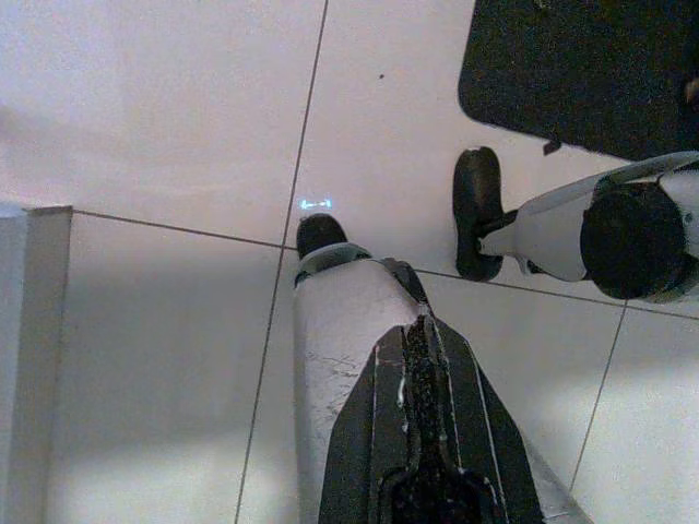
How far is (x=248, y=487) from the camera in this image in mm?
649

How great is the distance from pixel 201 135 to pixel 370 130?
0.733 feet

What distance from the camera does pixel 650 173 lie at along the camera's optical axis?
1.092 feet

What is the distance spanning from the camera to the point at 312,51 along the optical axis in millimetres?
581

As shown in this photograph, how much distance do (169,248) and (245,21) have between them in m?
0.307

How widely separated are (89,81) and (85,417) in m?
0.438

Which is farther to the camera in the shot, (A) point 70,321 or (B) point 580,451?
(B) point 580,451

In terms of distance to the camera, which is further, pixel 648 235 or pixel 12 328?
pixel 12 328

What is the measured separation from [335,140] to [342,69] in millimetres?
93

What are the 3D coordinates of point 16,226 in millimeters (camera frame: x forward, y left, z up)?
(449, 342, 35)

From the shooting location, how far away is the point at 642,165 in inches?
13.95

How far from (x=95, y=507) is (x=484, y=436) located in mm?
740

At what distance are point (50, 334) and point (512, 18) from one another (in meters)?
0.728

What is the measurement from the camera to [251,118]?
58.0 centimetres

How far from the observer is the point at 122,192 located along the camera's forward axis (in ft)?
1.852

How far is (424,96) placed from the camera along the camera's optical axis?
0.617 meters

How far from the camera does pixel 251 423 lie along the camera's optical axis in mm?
639

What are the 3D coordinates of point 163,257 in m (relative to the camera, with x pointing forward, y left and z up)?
(0.587, 0.251, 0.005)

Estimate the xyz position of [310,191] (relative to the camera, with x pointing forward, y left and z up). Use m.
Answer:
(0.606, 0.058, 0.094)

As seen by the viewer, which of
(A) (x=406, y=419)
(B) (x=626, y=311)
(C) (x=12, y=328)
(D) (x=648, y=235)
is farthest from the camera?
(B) (x=626, y=311)

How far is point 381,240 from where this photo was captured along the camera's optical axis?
635 millimetres

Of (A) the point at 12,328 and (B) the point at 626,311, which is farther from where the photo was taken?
(B) the point at 626,311

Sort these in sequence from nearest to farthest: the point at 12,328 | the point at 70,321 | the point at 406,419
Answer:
the point at 406,419, the point at 12,328, the point at 70,321
